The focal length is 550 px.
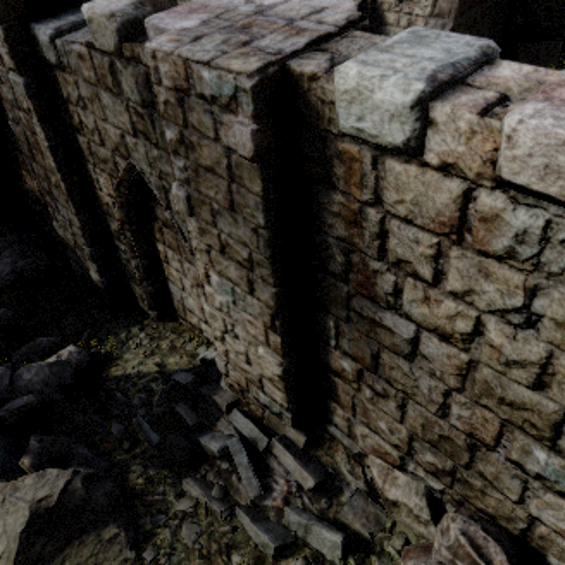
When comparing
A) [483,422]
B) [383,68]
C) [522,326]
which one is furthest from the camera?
[483,422]

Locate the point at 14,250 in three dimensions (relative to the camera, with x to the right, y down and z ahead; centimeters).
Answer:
(-622, -75, 1229)

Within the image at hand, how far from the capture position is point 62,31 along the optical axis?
635cm

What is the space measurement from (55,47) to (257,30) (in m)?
3.48

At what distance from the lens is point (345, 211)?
4.27m

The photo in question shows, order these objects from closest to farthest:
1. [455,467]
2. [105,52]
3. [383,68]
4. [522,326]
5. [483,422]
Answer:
[383,68] < [522,326] < [483,422] < [455,467] < [105,52]

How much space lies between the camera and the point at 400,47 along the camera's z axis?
140 inches

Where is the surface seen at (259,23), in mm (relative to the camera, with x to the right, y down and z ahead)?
(-197, -2106, 4342)

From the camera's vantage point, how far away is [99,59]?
578 cm

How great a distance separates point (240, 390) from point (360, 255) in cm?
337

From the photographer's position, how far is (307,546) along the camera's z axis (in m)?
5.96

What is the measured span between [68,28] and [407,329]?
5342 mm

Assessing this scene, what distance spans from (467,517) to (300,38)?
4.36 meters

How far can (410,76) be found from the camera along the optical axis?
10.6ft

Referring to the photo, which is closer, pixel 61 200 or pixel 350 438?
pixel 350 438

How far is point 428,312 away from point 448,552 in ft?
7.24

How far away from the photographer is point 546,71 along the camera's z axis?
335cm

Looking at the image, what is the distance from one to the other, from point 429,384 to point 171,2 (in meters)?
4.44

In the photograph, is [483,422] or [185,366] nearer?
[483,422]

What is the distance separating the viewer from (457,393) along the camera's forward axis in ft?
15.0

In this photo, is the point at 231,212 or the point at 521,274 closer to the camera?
the point at 521,274

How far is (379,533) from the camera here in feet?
19.7

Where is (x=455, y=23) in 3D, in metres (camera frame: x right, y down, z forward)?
(4.50, -6.83, 14.45)
